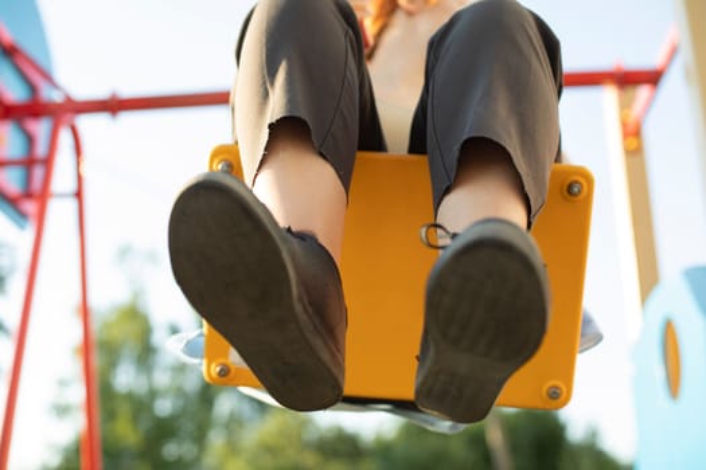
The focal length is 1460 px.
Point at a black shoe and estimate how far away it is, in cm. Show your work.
Location: (261, 290)
Opposite edges: (188, 185), (336, 400)
Size in the image = √((336 − 188)² + (400 − 185)²) = 261 px
Physical size ≈ 23.9 cm
Depth = focal length × physical size ÷ size in the image = 1460 × 23.9 ÷ 261 = 133.7 cm
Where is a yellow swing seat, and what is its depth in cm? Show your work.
Location: (405, 274)
Opposite edges: (206, 325), (582, 277)
Size in the image = √((582 − 206)² + (325 − 277)²) = 379 px
Physical size ≈ 46.1 cm
Depth = focal length × physical size ÷ size in the image = 1460 × 46.1 ÷ 379 = 177.6 cm
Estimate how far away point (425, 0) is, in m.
2.058
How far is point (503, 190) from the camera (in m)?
1.442
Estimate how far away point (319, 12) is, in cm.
157.2
